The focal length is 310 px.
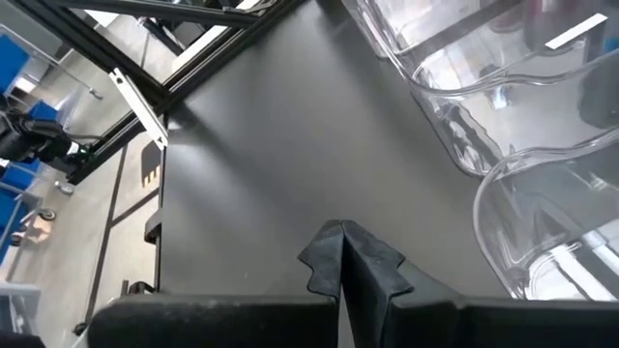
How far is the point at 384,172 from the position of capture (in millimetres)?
267

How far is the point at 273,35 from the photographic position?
1.660 feet

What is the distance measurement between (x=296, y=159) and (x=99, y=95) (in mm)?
4054

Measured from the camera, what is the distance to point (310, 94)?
37.6cm

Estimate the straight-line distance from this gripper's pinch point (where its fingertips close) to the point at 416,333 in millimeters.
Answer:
61

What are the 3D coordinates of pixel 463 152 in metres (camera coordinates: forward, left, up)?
(0.239, -0.117, 0.018)

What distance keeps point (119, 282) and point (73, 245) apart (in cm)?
92.5

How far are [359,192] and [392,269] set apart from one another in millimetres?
203

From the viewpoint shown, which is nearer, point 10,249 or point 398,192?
point 398,192

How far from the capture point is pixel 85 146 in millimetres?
639

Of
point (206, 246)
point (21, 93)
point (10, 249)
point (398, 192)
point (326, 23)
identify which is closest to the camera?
point (398, 192)

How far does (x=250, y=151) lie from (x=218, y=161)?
2.13 inches

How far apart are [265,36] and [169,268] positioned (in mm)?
385

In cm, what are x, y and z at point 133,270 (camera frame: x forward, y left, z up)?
(172.4, 97.9, -52.2)

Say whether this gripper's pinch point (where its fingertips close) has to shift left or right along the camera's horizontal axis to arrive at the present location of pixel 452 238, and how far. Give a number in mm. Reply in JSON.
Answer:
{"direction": "right", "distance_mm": 86}

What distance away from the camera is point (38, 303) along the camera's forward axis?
1371 millimetres

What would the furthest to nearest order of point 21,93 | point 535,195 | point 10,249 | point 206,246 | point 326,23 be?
point 21,93
point 10,249
point 326,23
point 206,246
point 535,195

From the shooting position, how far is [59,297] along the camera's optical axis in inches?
81.25

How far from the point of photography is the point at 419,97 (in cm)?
28.8

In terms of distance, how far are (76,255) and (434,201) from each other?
2.70 metres

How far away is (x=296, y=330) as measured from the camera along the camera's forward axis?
0.04m

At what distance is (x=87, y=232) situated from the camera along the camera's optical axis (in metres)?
2.30

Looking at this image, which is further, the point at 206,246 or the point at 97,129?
the point at 97,129

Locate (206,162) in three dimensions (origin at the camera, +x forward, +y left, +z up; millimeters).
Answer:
(419, 139, 18)

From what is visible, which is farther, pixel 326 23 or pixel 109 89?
pixel 109 89

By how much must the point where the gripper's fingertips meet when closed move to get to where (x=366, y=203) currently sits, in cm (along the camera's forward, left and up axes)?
(15.3, -3.6, -0.4)

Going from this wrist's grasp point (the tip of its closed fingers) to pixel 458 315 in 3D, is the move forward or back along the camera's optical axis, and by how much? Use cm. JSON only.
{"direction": "back", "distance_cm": 7.2}
